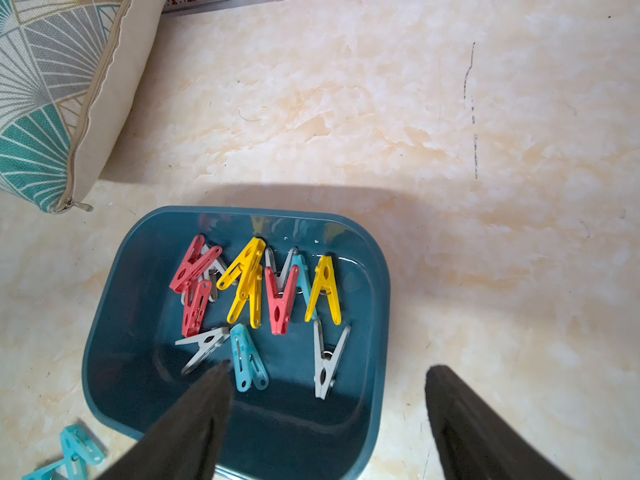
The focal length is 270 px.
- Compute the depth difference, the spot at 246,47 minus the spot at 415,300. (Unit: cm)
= 15.2
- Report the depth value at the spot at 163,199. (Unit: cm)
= 34.3
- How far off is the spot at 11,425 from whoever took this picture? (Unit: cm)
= 31.4
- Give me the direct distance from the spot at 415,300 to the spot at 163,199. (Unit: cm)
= 31.9
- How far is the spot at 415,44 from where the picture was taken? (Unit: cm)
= 29.7
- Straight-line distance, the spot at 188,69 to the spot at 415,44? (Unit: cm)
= 32.2
